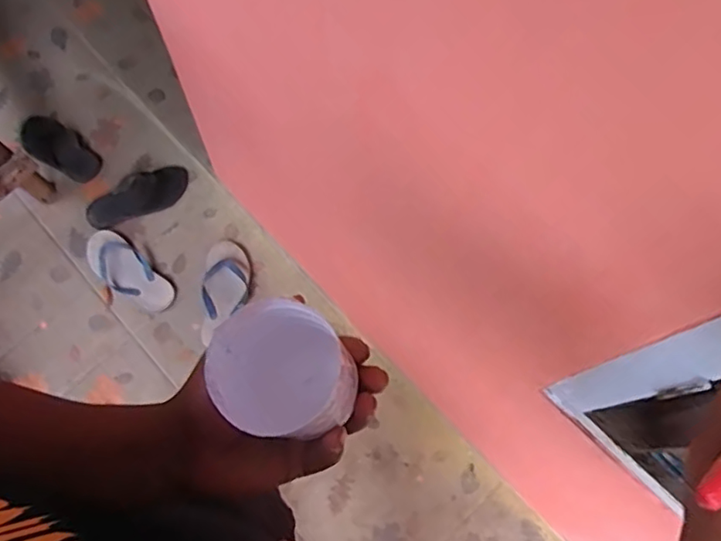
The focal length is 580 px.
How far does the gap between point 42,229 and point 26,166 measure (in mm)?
234

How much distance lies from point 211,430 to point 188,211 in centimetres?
110.4

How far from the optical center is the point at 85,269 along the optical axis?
1332 millimetres

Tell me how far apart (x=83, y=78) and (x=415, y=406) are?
117.4 centimetres

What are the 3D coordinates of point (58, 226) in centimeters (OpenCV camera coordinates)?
(-74.9, -11.0, 139.9)

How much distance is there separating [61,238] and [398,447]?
3.135 feet

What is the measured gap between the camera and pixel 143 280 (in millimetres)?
1309

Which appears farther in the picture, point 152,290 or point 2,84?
point 2,84

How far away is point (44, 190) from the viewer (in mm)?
1349

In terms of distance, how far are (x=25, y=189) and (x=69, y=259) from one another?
188mm

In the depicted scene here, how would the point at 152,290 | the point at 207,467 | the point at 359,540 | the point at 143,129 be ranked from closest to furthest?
the point at 207,467, the point at 359,540, the point at 152,290, the point at 143,129

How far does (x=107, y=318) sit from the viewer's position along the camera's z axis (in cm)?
127.8

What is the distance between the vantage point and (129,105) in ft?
4.780

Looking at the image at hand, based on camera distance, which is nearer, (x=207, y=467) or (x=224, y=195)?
(x=207, y=467)

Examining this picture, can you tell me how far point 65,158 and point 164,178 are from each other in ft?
0.841

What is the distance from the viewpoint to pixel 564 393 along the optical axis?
2.407 feet

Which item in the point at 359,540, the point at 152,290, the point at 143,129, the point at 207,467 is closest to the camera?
the point at 207,467

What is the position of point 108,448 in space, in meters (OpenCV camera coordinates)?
(-0.160, 0.113, 0.359)

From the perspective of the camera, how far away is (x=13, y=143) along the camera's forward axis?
4.629 ft

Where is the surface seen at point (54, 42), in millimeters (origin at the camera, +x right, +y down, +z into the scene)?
(-813, -605, 1500)

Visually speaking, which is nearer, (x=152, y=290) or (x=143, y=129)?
(x=152, y=290)

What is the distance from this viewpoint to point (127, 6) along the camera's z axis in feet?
4.958

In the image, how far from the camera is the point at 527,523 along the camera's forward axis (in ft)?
3.975
